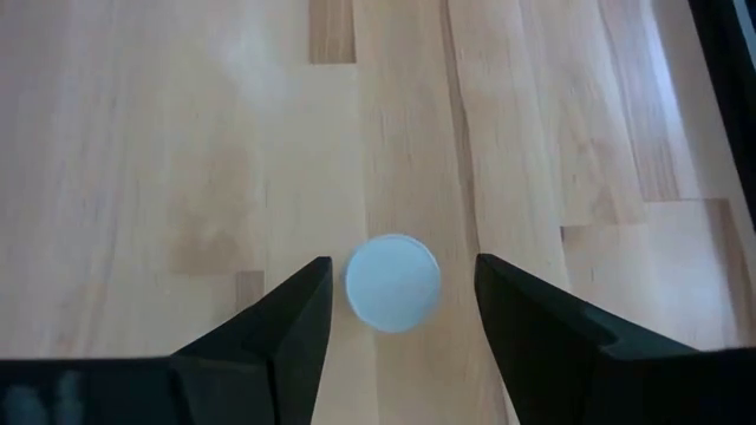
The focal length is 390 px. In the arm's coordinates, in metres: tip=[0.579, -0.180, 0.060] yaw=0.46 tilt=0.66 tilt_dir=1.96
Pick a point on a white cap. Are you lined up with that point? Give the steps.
White cap: pixel (392, 283)
Spot straight below the gripper: (414, 275)
Error right in the image ≈ -0.007 m
Error up in the image ≈ -0.002 m
Image right, in the arm's axes = (cos(yaw), sin(yaw)) = (cos(0.46), sin(0.46)) = (0.896, 0.444)
Image up, in the arm's axes = (-sin(yaw), cos(yaw)) = (-0.444, 0.896)
Move = error right × image right + error up × image up = -0.007 × (0.896, 0.444) + (-0.002) × (-0.444, 0.896) = (-0.005, -0.005) m
Goal = tip + move = (0.579, -0.180) + (-0.005, -0.005) = (0.574, -0.185) m
Distance to move = √((-0.005)² + (-0.005)²) = 0.007 m
Lined up (within 0.02 m)? 0.007 < 0.02, so yes
